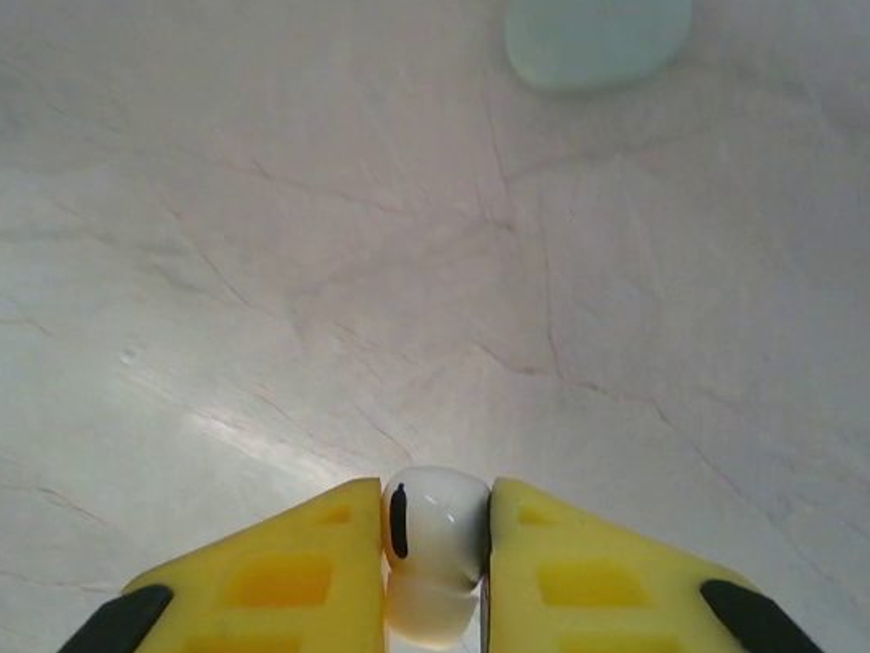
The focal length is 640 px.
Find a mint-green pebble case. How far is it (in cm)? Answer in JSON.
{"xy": [598, 18], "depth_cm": 20.3}
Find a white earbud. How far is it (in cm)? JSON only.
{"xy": [434, 541], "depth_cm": 7.9}
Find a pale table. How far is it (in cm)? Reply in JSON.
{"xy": [239, 211], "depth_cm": 24.9}
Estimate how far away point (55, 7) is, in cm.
25.5
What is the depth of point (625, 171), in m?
0.230
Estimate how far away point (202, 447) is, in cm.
25.6
